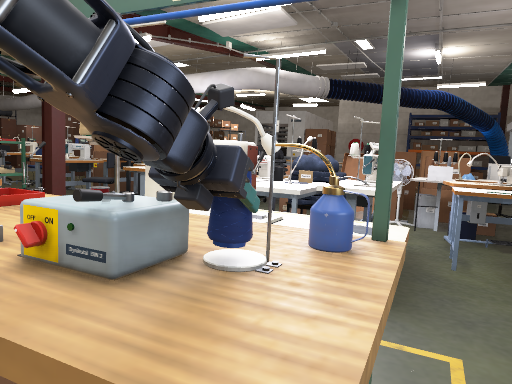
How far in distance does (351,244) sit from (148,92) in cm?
47.2

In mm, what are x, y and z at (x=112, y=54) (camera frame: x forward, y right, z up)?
(282, -109, 104)

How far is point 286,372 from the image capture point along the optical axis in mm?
281

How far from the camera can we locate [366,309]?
0.41 meters

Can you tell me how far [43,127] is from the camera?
4931 mm

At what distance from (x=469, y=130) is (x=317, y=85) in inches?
313.03

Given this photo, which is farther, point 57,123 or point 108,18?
point 57,123

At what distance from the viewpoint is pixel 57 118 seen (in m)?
4.90

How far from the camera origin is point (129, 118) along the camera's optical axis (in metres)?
0.29

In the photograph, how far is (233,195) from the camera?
434 mm

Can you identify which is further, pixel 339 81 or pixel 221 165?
pixel 339 81

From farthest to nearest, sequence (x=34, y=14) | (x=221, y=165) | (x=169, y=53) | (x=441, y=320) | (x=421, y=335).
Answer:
1. (x=169, y=53)
2. (x=441, y=320)
3. (x=421, y=335)
4. (x=221, y=165)
5. (x=34, y=14)

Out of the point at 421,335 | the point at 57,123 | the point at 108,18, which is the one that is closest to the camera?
the point at 108,18

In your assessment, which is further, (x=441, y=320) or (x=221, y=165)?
(x=441, y=320)

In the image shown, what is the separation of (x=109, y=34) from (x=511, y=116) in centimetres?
1404.6

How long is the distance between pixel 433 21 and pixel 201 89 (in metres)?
4.55

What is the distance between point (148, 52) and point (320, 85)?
763.9cm

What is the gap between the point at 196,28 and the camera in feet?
21.57

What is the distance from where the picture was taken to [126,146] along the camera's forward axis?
0.31 metres

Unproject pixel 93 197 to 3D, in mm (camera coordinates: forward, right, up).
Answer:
(447, -195, -7)

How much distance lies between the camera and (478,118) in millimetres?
8871

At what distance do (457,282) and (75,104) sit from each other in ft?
11.68

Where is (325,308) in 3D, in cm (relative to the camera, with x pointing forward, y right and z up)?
(40.4, 7.5, -12.6)
